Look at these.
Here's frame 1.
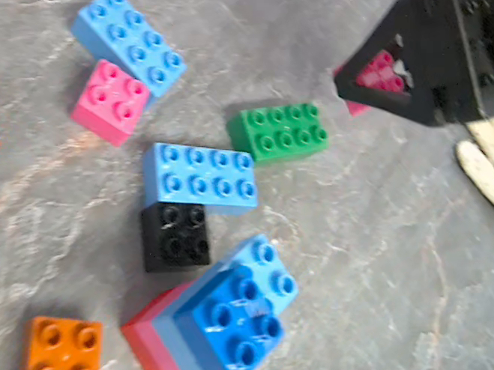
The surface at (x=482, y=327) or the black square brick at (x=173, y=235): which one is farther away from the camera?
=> the surface at (x=482, y=327)
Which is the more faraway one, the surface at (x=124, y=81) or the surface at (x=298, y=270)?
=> the surface at (x=298, y=270)
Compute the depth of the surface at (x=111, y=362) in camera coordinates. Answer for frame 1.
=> ~9.7 inches
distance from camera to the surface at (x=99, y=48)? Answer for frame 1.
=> ~11.0 inches
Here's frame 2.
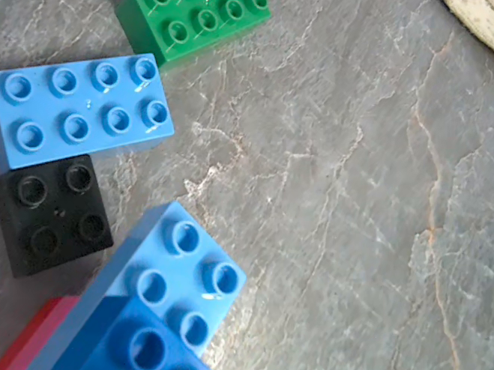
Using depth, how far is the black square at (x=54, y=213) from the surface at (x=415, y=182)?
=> ~8.3 inches
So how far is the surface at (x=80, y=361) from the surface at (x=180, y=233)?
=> ~1.8 inches
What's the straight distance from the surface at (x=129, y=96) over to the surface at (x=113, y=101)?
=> ~0.3 inches
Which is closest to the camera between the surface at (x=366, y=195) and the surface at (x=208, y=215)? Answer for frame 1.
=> the surface at (x=208, y=215)
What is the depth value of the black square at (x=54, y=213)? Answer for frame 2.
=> ~6.3 inches
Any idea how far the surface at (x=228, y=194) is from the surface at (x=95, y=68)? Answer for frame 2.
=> ~3.2 inches
